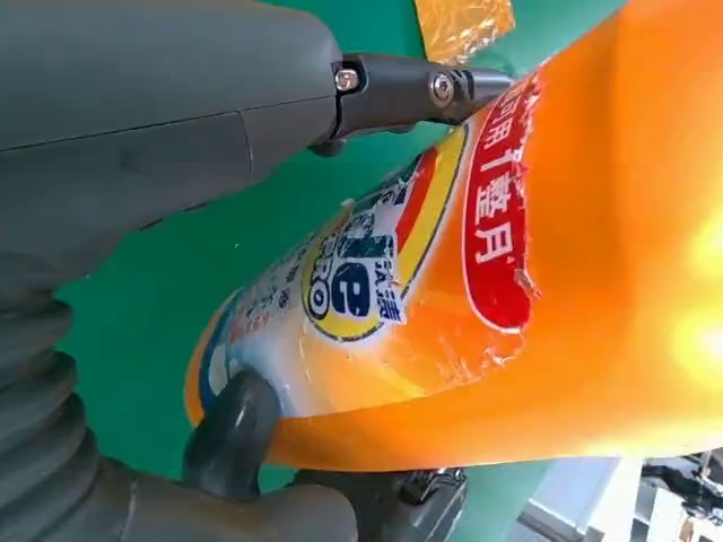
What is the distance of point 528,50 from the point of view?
1.456 ft

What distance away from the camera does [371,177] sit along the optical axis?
1.121 feet

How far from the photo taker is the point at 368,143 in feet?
1.093

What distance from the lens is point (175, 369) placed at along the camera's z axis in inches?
10.46

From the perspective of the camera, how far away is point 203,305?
270 mm
